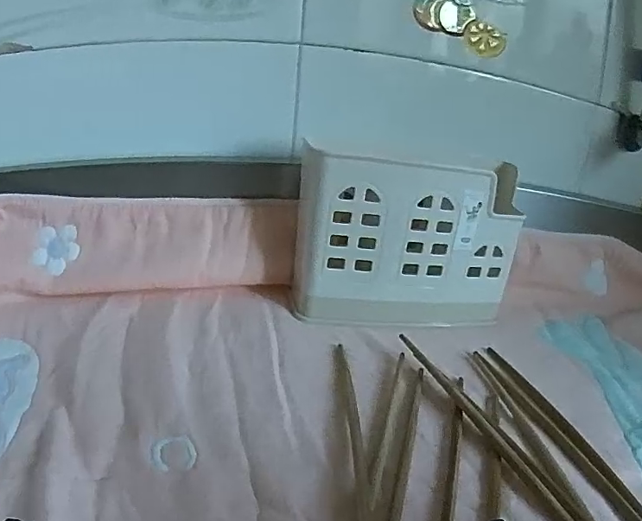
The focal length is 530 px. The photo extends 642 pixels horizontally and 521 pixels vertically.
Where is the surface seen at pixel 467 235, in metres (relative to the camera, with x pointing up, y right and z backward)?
(0.024, 0.121, -0.435)

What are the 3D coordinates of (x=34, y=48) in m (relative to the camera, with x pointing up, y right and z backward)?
(0.200, -0.238, -0.395)

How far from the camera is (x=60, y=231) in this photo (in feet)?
1.40

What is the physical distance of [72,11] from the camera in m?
0.39

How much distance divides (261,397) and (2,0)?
40.5 centimetres

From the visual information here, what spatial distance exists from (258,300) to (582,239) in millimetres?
367

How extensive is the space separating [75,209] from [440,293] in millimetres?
320

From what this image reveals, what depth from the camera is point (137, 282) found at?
44.4 centimetres

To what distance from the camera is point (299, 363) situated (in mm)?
378

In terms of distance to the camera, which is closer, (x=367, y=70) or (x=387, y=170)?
(x=387, y=170)

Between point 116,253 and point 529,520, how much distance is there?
37.9 cm

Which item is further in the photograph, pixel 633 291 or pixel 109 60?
pixel 633 291

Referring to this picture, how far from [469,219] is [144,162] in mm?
280

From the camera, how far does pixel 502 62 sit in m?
0.49

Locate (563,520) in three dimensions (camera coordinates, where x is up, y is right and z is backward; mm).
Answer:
(-140, 145, -258)

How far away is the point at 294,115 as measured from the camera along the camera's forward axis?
18.73 inches

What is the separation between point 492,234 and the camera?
0.44 meters

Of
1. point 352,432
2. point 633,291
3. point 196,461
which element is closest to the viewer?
point 196,461

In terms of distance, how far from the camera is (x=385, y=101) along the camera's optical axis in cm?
48.7

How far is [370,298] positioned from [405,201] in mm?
87

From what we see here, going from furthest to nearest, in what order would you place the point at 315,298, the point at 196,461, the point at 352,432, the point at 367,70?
the point at 367,70
the point at 315,298
the point at 352,432
the point at 196,461

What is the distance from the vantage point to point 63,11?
15.34 inches

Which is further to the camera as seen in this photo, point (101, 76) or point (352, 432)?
point (101, 76)
